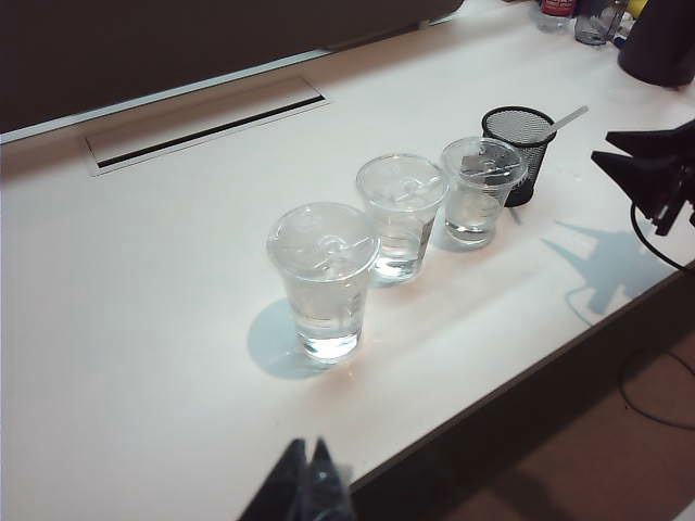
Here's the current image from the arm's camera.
What's the range from the camera to point column 493, row 36 (millimetres)? Roughly is fine.
Answer:
about 1029mm
what is distance of point column 469, row 486 to the camera
(Unit: millimetres) Roughly is fine.
Answer:
about 1142mm
If you measured from the camera, would point column 495, row 385 or point column 597, row 397 be closer?
Answer:
point column 495, row 385
depth of point column 527, row 22
(Unit: millimetres) Roughly is fine.
Answer:
about 1083mm
How far into the scene is point column 529, row 356, counting from the camera (millimetres)? Roughly is fine.
Answer:
about 508mm
Guess how far point column 282, row 54 is from the lens. (Unit: millimetres) Roughly is fine.
Answer:
about 910mm
Calculate the distance from point column 493, row 36 to point column 597, row 397. (Unit: millimetres) Roughly is fine.
Answer:
about 932mm
